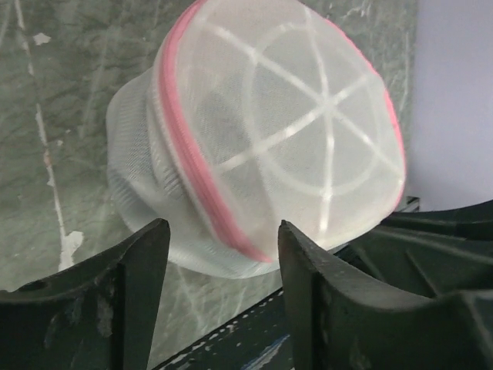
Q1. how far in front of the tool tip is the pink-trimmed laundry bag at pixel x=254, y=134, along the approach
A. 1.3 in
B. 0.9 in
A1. A

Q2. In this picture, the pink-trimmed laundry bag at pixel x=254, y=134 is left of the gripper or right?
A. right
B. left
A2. A

